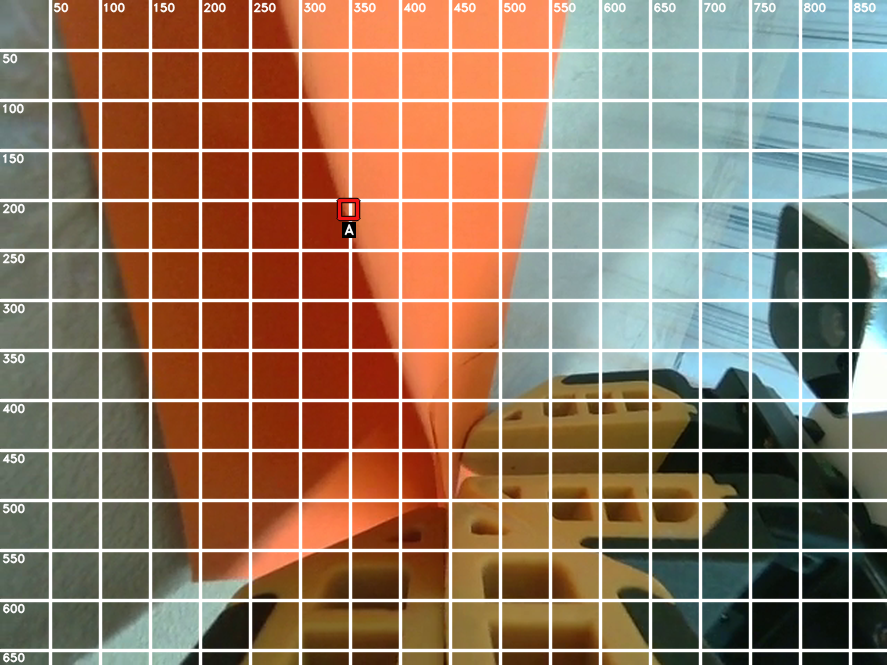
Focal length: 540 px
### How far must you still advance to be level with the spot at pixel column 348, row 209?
0.5 inches.

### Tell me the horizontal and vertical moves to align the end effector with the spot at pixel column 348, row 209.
0.6 inches to the left; 2.1 inches up.

